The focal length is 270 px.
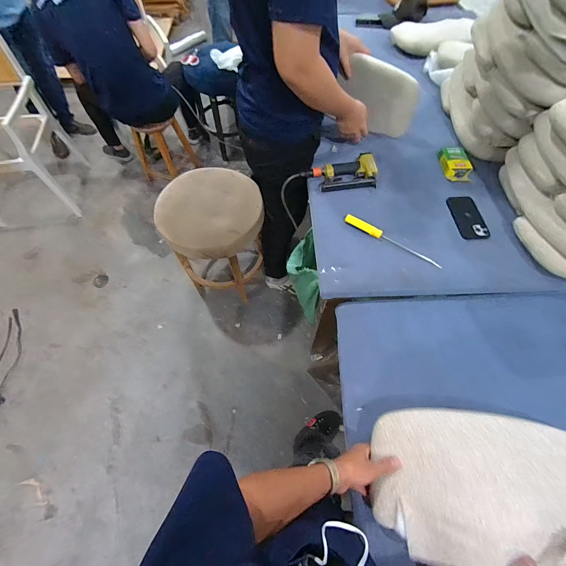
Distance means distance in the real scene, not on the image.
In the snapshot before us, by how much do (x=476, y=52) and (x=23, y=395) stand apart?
2.386 metres

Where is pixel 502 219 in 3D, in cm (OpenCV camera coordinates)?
(67.1, -19.3, 83.6)

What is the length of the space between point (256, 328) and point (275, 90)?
3.580 feet

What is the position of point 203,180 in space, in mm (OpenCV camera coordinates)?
(-343, -443, 1178)

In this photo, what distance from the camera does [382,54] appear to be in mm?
1470

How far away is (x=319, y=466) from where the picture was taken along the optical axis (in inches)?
17.67

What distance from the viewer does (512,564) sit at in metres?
0.429

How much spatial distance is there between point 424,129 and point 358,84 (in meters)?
0.313

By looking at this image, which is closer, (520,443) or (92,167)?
(520,443)

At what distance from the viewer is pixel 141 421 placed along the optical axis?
1302 millimetres

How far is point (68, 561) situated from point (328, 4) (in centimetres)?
210.6

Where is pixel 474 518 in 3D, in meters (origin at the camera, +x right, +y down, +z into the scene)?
(0.324, 0.400, 0.463)

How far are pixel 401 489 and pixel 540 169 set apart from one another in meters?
0.870

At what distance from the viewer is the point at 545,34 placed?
73.8 cm

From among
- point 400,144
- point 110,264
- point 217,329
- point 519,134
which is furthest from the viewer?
point 110,264

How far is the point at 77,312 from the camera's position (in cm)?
154.0

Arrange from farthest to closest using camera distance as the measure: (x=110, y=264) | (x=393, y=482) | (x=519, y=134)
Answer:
(x=110, y=264), (x=519, y=134), (x=393, y=482)

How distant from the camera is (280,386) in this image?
1362 mm

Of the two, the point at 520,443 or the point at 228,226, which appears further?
the point at 228,226

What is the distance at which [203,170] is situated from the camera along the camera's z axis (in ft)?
4.023

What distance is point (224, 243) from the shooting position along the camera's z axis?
3.630 ft

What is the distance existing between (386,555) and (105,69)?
219.9 cm

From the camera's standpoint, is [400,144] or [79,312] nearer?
[400,144]
